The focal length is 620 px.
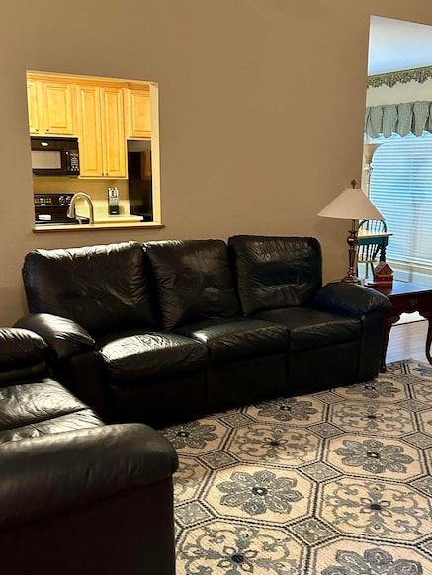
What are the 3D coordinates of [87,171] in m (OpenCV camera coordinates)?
(-1.33, -1.20, 6.60)

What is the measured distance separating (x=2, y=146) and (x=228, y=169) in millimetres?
1591

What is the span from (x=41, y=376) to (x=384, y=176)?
6.62 metres

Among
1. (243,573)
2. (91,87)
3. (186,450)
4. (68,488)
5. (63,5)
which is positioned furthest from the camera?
(91,87)

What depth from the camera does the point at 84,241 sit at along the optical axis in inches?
165

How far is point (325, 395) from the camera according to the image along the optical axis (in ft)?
12.9

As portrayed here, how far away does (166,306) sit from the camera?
3.93 m

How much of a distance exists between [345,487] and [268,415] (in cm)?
90

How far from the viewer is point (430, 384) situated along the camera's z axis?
4.12 meters

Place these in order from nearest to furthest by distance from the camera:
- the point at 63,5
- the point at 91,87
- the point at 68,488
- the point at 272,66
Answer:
the point at 68,488
the point at 63,5
the point at 272,66
the point at 91,87

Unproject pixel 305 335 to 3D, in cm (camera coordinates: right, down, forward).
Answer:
(56, 30, 383)

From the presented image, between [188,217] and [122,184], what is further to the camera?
[122,184]

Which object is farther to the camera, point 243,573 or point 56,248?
point 56,248

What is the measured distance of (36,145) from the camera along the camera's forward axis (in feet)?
20.3

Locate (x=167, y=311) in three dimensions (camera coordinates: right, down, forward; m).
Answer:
(-0.30, 0.15, 3.92)

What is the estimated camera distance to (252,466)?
2.98m

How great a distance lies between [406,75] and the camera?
7730 millimetres

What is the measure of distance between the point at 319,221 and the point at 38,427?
336cm

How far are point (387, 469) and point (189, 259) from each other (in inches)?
72.2

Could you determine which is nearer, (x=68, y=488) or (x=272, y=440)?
(x=68, y=488)

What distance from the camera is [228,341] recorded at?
3.55 meters

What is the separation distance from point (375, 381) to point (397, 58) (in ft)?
14.7

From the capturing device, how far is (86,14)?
3.93 meters
